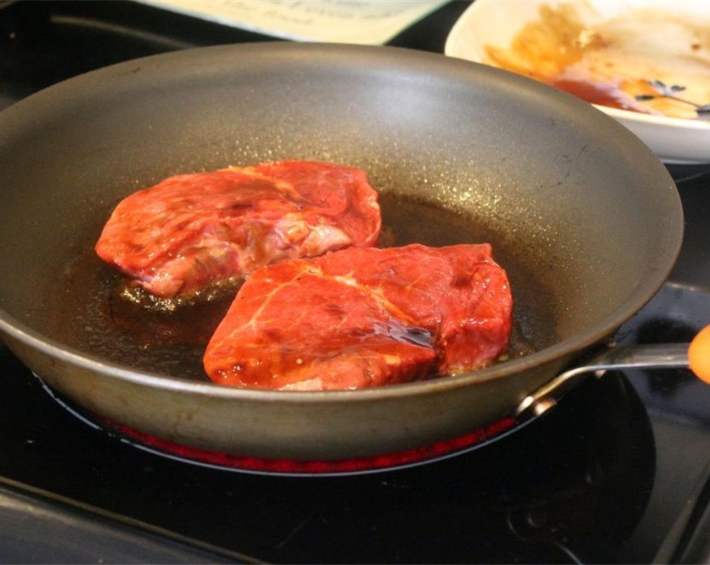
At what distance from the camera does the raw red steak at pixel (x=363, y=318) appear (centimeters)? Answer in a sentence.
I'd estimate 53.8 cm.
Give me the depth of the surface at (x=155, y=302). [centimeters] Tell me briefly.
Close to 58.9 cm.
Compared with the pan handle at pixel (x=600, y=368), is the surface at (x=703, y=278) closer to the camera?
no
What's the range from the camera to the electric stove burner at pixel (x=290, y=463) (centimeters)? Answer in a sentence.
I'd say 50.5 cm.
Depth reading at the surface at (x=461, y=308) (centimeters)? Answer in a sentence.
I'd say 55.1 cm.
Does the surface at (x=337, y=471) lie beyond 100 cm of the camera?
no
